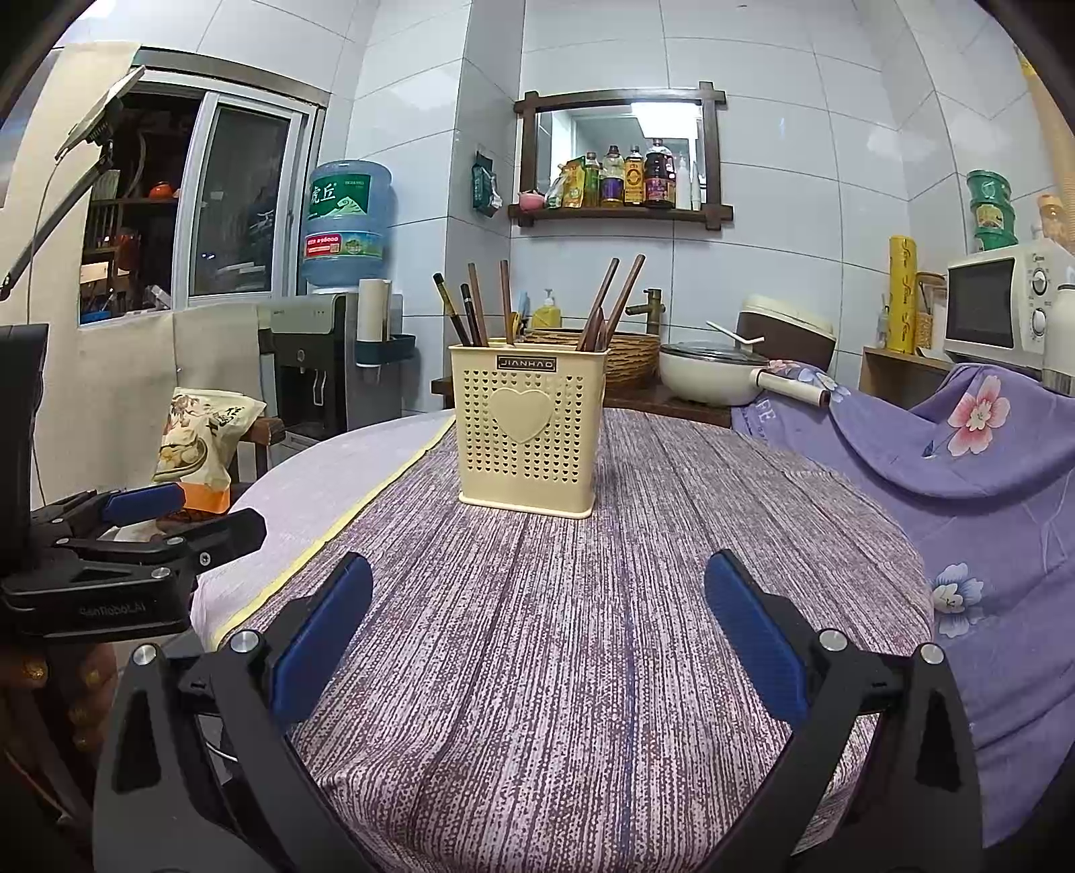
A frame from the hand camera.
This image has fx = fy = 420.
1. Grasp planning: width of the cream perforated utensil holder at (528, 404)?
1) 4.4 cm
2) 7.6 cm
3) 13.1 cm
3
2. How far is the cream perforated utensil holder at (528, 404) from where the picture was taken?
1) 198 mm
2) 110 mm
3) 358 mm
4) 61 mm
3
